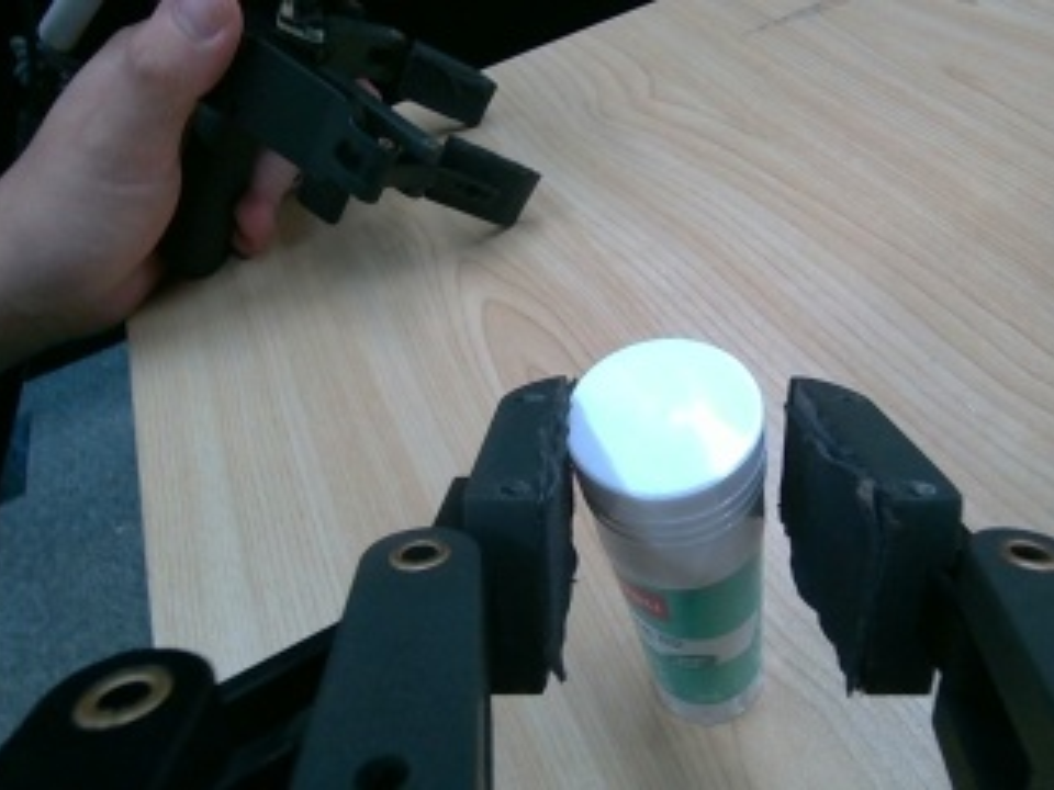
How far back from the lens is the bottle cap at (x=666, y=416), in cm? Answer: 9.0 cm
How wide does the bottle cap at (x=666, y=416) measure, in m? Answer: 0.023 m
